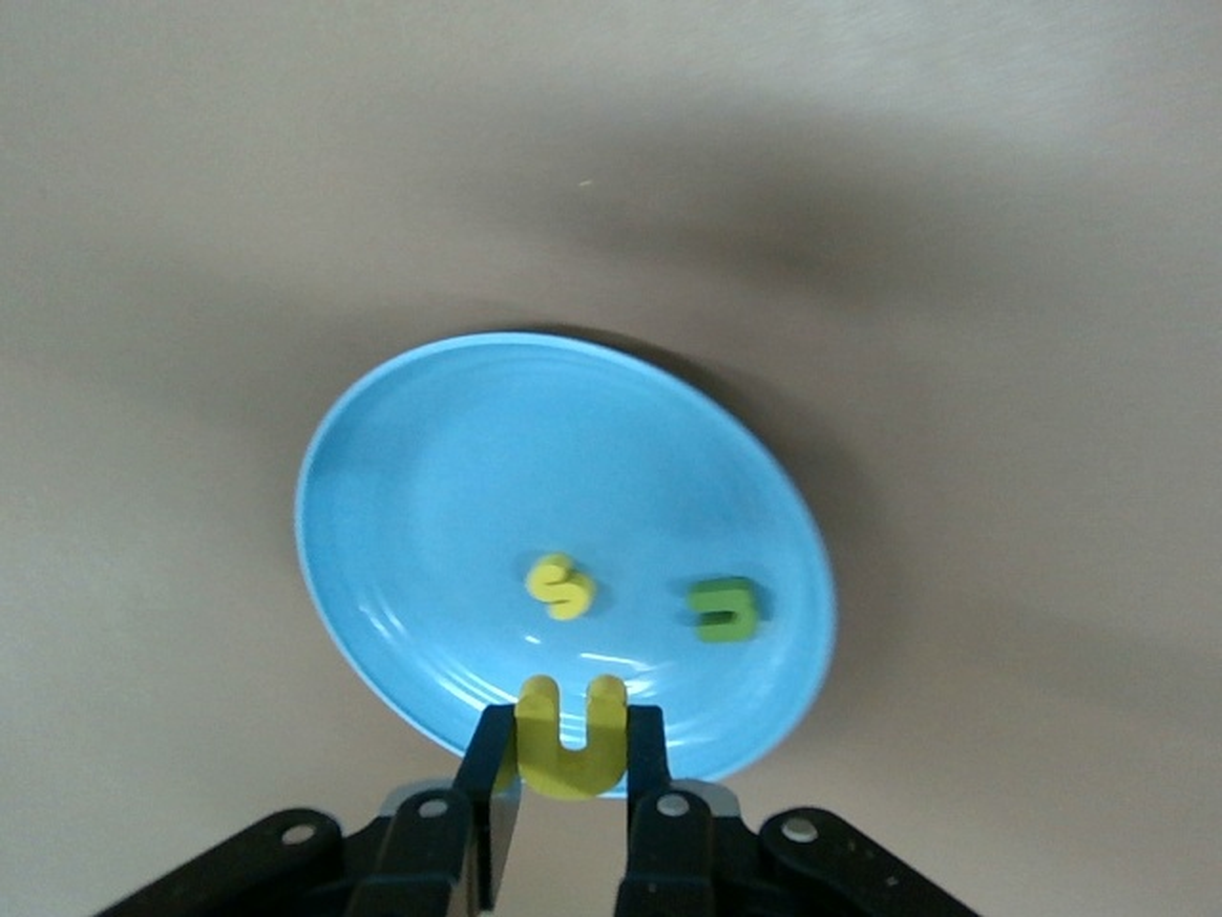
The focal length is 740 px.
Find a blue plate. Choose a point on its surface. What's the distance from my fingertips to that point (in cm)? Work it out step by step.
Where the fingertips would meet: pixel (570, 746), depth ≈ 16.4 cm
Blue plate: pixel (485, 453), depth ≈ 26.5 cm
Ahead = object depth - fingertip depth = 26.5 - 16.4 = 10.1 cm
Right of the fingertips ≈ -3.6 cm
Down from the fingertips ≈ -6.7 cm
Total distance = √(ahead² + right² + down²) = √(10.1² + (-3.6)² + (-6.7)²) = 12.6 cm
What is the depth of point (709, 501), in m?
0.25
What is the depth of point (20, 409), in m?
0.31
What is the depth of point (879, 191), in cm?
20.2
